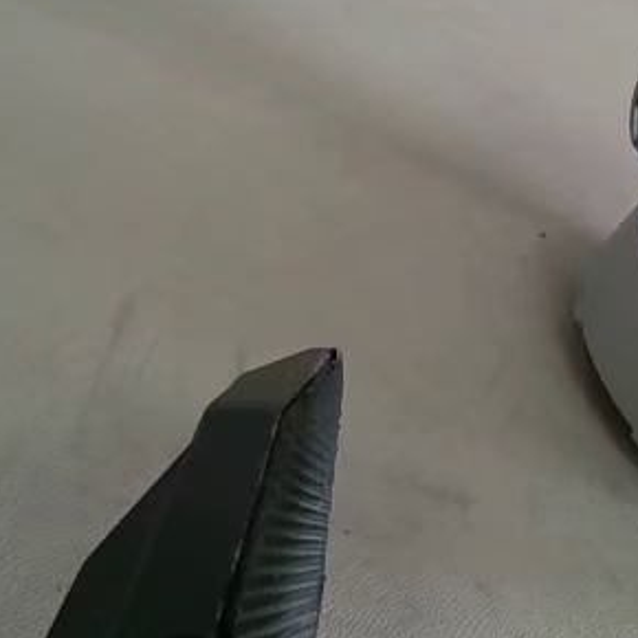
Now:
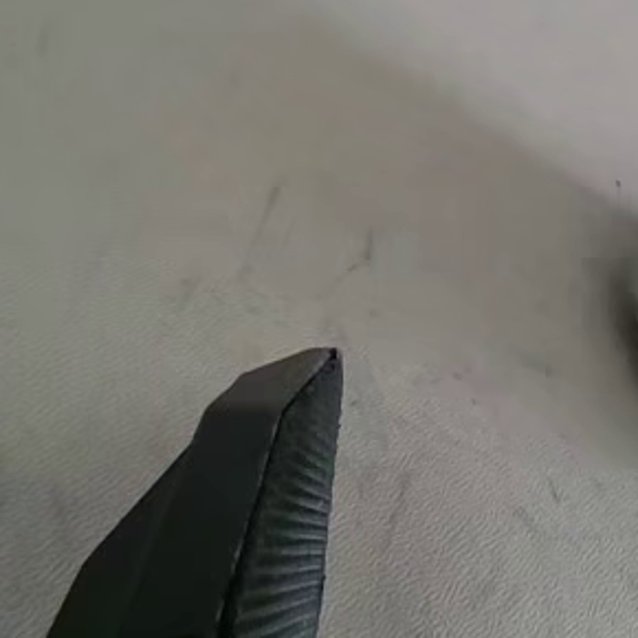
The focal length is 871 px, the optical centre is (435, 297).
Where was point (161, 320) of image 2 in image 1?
[19, 443]
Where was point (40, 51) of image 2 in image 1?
out of view
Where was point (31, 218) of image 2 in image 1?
out of view
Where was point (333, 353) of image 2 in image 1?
on the gripper
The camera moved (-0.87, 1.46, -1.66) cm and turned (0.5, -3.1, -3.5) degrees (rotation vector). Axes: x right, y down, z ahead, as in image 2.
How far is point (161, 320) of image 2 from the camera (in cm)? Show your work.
Same point in image 1: (19, 443)
Lens distortion: small
Without the rotation = (19, 443) rotated by (-0.5, 3.1, 3.5) degrees = (67, 424)
Parallax in y = 424 - 320 = 104 px
Pixels from centre = 424 - 297 = 127 px
Depth = (focal length * move down - pixels from centre * move ahead) / parallax = (871 * 1.46 - 127 * (-1.66)) / 104 = (1271.66 - (-210.82)) / 104 = 1482.48 / 104 = 14.3 cm
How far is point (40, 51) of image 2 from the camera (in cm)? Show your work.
Same point in image 1: out of view, so can't triangulate
Depth ~ 16.8 cm
